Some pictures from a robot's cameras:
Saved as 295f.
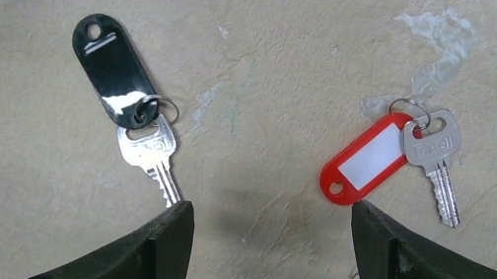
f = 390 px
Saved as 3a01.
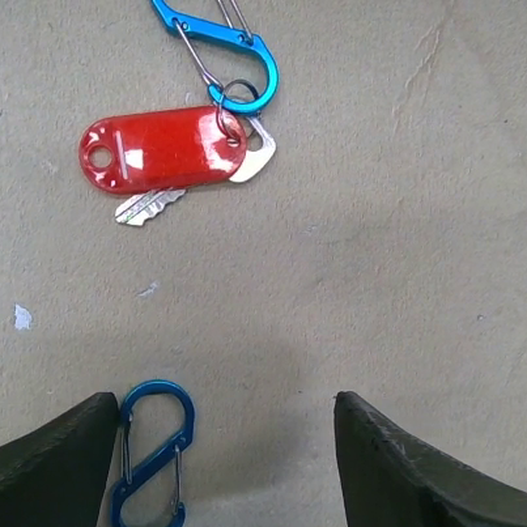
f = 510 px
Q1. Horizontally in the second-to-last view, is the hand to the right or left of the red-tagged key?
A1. left

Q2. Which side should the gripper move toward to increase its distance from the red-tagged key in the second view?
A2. right

